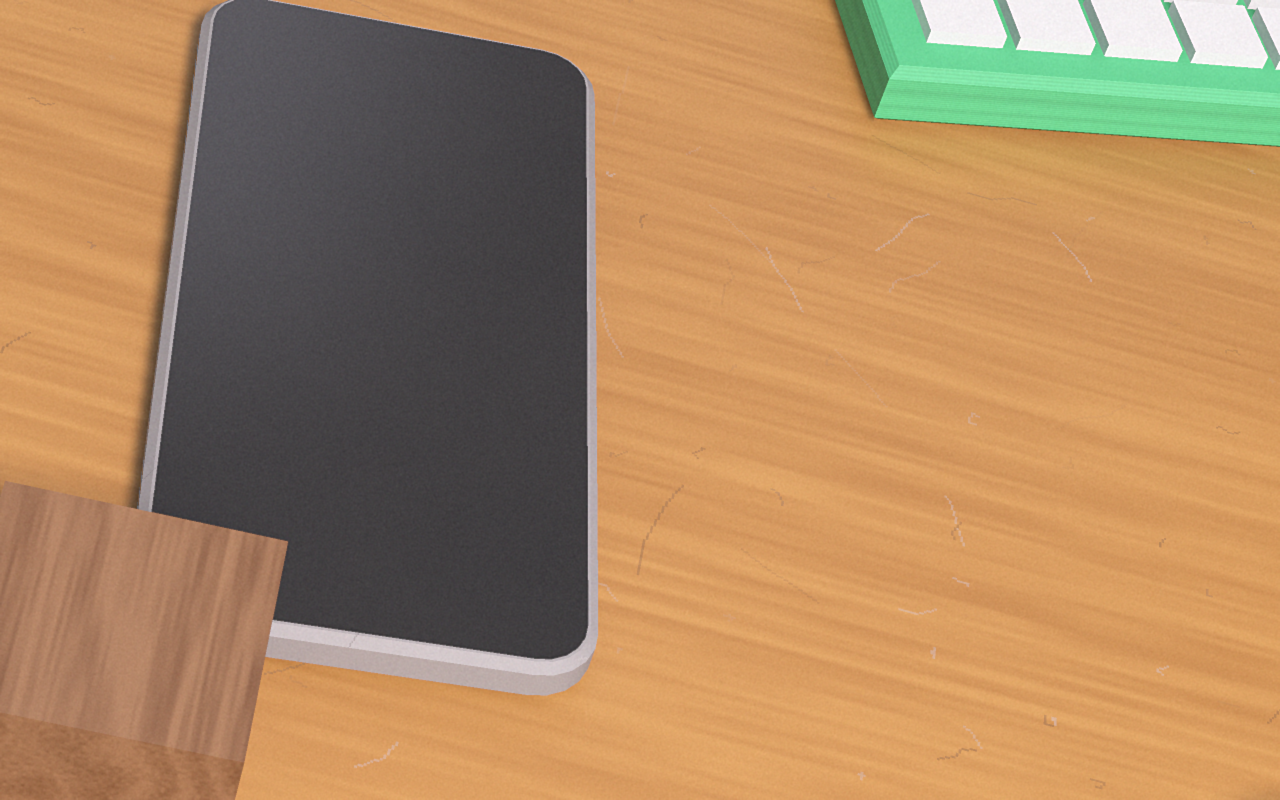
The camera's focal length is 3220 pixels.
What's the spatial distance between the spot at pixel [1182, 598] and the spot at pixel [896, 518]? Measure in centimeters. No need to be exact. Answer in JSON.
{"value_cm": 5}

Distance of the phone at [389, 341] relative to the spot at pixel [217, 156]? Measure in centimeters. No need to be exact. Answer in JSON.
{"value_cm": 5}

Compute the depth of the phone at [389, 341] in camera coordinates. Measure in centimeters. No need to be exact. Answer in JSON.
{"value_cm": 54}

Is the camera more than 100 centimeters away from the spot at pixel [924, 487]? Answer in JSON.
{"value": false}

